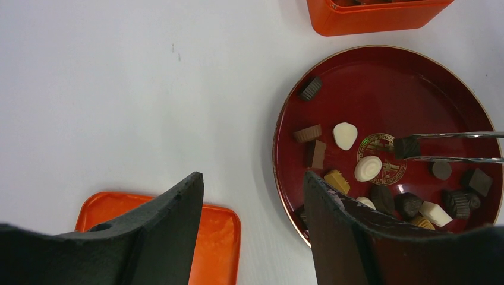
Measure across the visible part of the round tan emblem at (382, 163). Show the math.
Real span ≈ 6.9 cm
Edges: (368, 136), (393, 183)
Span in the image = √((393 − 368)² + (183 − 136)²) = 53 px
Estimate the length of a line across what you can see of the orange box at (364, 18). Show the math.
Real span ≈ 17.5 cm
Edges: (310, 18), (432, 18)
Span in the image = 432 − 310 = 122 px
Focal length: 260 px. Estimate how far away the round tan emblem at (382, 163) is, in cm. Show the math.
Depth = focal length × real span / span in the image = 260 × 6.9 / 53 = 33.8 cm
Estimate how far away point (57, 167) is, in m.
0.304
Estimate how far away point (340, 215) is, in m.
0.082
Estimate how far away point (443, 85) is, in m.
0.359
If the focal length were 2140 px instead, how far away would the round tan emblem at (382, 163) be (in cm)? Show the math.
Depth = focal length × real span / span in the image = 2140 × 6.9 / 53 = 278.6 cm
